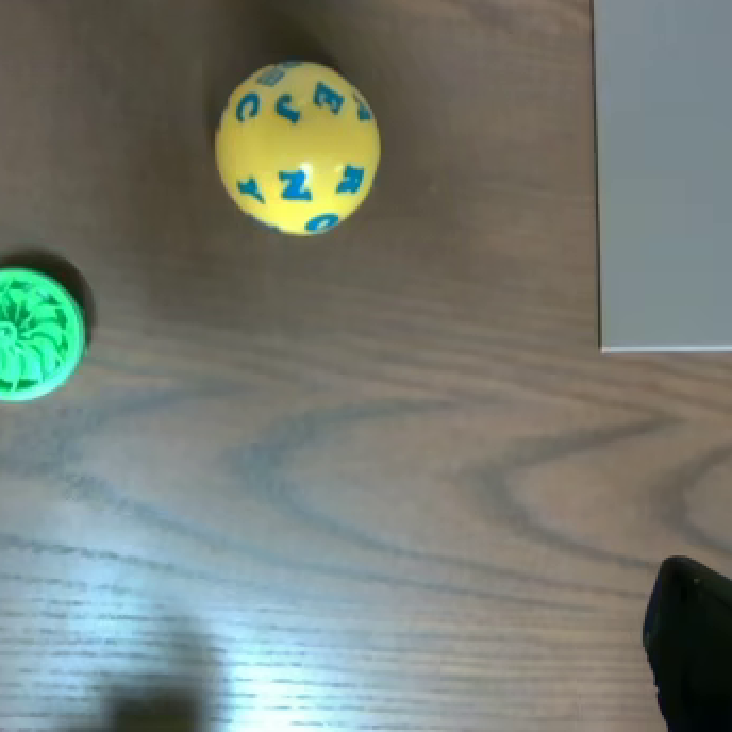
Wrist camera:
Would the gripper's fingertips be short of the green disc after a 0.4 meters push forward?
No
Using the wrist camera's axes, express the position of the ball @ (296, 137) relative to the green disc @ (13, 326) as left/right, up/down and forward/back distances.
Right by 0.110 meters, up by 0.067 meters, back by 0.020 meters
